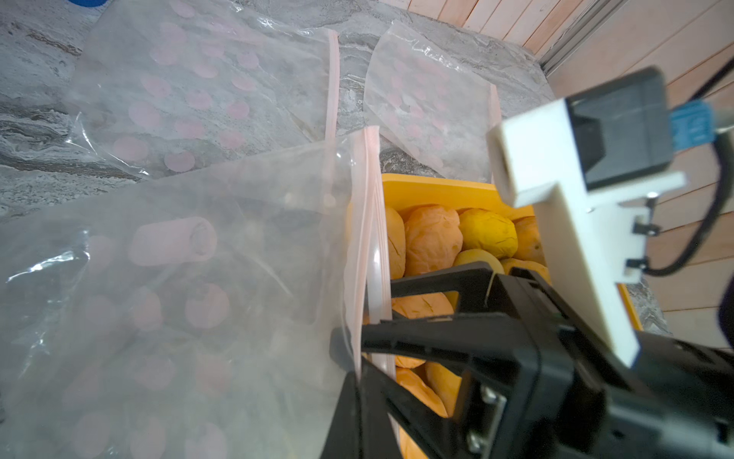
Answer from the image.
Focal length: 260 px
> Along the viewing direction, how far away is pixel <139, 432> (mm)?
177 mm
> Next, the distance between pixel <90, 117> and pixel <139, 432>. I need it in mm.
253 mm
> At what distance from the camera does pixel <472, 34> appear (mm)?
532 mm
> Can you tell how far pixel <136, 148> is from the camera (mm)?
238 mm
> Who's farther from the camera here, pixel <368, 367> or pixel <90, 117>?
pixel <90, 117>
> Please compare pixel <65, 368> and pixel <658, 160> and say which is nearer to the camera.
pixel <658, 160>
